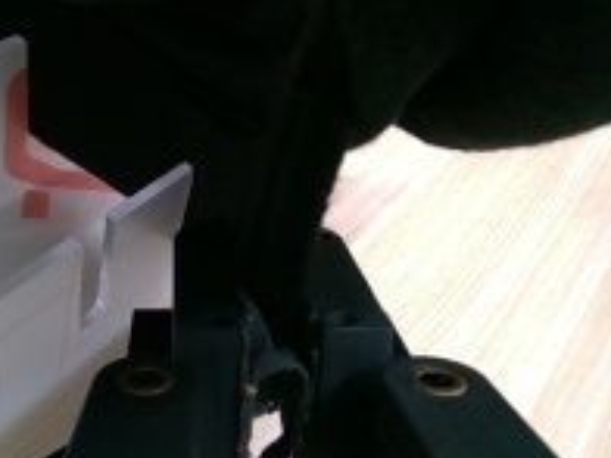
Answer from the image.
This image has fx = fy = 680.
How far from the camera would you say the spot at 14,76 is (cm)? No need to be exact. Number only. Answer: 18
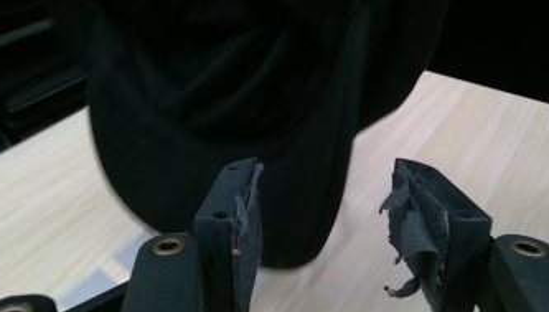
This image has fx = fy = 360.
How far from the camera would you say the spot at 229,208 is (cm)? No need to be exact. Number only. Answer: 8
